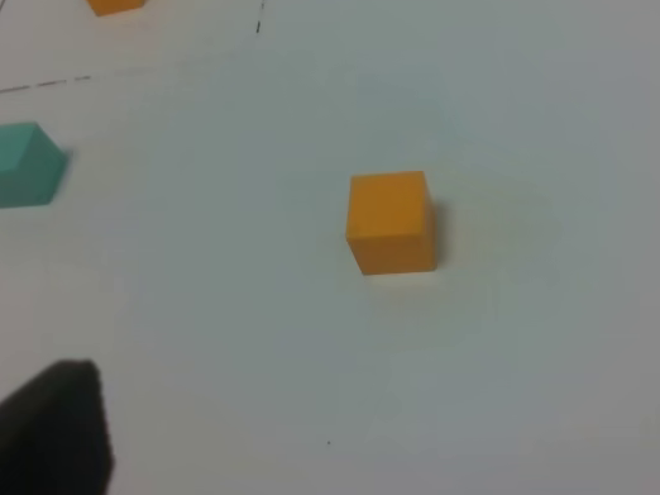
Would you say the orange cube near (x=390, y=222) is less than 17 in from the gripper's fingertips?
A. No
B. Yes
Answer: B
